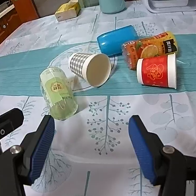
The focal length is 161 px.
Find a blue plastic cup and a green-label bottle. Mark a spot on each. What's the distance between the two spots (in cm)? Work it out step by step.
Blue plastic cup: pixel (117, 39), depth ≈ 39.2 cm
Green-label bottle: pixel (59, 92), depth ≈ 29.3 cm
Offset across the image ≈ 17.5 cm
Depth offset = 39.2 − 29.3 = 9.9 cm
Straight-line distance = √(offset across the image² + depth offset²) = √(17.5² + 9.9²) = 20.1 cm
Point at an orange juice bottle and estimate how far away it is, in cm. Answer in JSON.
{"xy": [151, 49], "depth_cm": 33.2}
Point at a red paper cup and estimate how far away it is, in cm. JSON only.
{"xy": [156, 72], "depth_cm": 27.9}
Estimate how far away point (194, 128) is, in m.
0.226
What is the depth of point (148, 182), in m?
0.188
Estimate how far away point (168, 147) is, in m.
0.077
